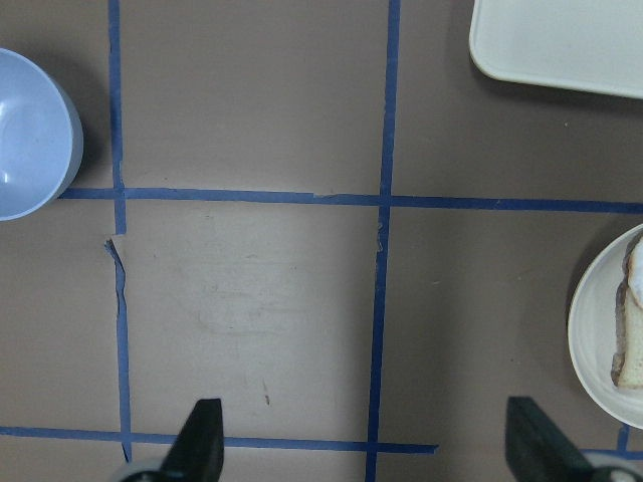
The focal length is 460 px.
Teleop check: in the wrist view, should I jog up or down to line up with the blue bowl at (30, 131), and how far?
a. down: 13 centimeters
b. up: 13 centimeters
b.
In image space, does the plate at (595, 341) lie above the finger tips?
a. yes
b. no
a.
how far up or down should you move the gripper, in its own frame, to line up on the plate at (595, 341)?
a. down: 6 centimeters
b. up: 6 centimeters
a.
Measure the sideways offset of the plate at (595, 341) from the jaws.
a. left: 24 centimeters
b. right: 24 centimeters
b.
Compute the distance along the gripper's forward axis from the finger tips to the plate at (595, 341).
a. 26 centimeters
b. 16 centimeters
a.
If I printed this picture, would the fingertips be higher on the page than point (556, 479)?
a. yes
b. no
a.
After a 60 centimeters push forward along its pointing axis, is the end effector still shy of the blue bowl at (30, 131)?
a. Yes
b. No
b.
